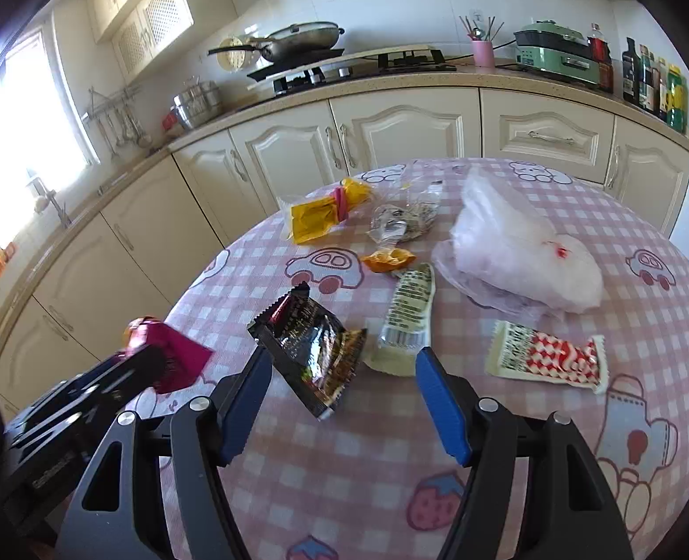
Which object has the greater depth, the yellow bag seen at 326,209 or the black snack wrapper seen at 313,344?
yellow bag

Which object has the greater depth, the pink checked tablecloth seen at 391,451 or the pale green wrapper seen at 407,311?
pale green wrapper

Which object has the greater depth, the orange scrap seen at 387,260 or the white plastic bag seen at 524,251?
orange scrap

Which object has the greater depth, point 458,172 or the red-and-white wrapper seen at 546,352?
point 458,172

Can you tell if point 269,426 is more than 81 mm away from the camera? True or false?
True.

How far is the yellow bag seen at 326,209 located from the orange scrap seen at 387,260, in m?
0.074

